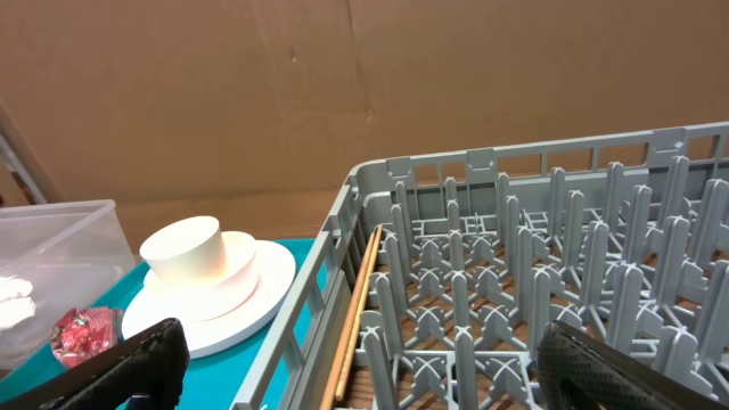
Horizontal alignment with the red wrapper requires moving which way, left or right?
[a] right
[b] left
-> b
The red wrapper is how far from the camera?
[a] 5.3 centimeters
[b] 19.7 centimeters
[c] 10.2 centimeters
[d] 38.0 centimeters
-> d
